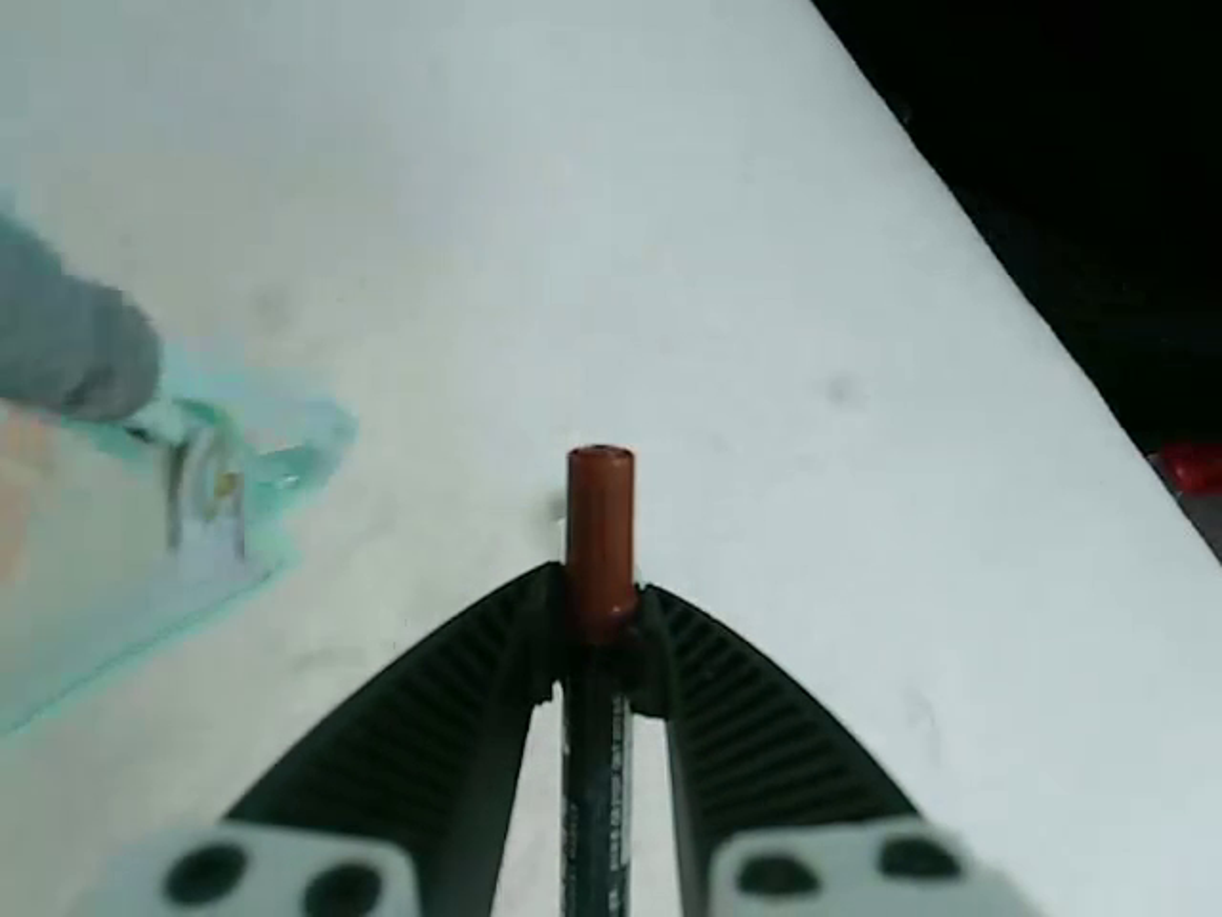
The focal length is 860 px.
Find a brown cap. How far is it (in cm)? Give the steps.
Position in the image: (600, 554)
Edges: (599, 445), (602, 644)
Apparent size = sqrt((602 - 599)^2 + (644 - 445)^2) = 199 px
Actual size: about 2.9 cm
Depth = focal length * actual size / apparent size = 860 * 2.9 / 199 = 12.5 cm
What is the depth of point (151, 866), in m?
0.07
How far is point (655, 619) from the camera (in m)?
0.12
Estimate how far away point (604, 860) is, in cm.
12.9
